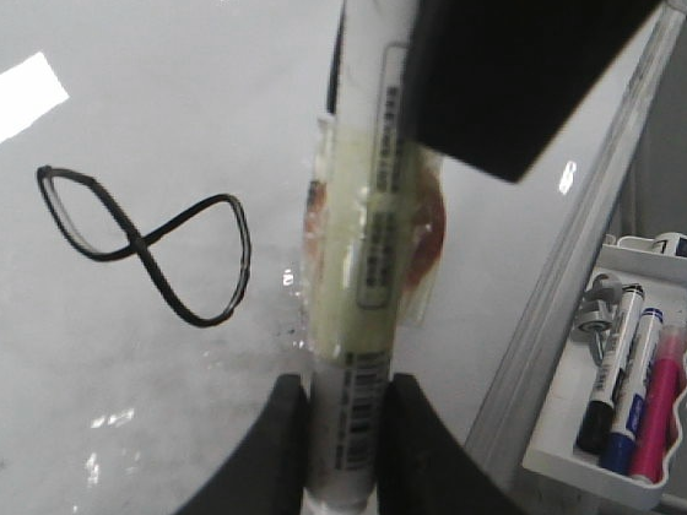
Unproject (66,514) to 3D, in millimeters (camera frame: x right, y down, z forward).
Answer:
(-68, 63, 151)

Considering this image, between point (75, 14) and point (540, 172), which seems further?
point (540, 172)

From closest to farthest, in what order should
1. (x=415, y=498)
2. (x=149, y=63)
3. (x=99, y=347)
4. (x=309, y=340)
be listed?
(x=415, y=498) < (x=309, y=340) < (x=99, y=347) < (x=149, y=63)

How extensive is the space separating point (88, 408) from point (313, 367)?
0.303 feet

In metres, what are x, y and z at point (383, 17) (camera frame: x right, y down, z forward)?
(0.006, -0.033, 0.084)

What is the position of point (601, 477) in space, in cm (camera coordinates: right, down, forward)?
(15.1, 12.8, 35.7)

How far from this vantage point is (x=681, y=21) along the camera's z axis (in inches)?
17.99

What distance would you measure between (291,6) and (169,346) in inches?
6.38

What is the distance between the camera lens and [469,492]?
7.7cm

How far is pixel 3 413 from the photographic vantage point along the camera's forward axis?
0.153 metres

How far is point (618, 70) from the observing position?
1.306 ft

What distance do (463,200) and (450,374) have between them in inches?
3.35

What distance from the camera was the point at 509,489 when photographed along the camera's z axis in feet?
0.692

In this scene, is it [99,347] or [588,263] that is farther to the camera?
[588,263]

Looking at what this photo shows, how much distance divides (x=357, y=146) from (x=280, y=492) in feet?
0.157

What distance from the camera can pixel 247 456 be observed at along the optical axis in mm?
83

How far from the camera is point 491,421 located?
0.222m

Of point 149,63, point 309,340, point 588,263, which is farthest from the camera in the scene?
point 588,263

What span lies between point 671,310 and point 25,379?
1.501 ft

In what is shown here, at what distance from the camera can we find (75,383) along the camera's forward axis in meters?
0.165

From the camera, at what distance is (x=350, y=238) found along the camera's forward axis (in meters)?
0.091

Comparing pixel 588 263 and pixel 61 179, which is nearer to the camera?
pixel 61 179

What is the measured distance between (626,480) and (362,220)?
33.3cm
